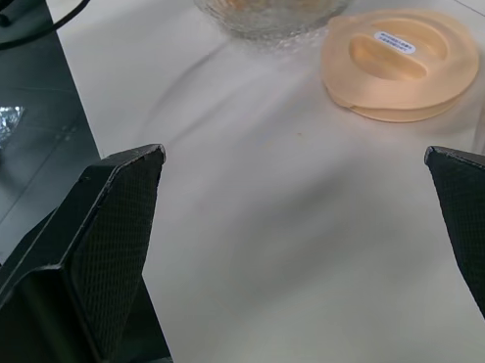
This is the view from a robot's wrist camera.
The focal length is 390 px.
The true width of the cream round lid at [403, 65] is 13.1 cm.
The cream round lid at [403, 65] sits 32.5 cm from the camera.
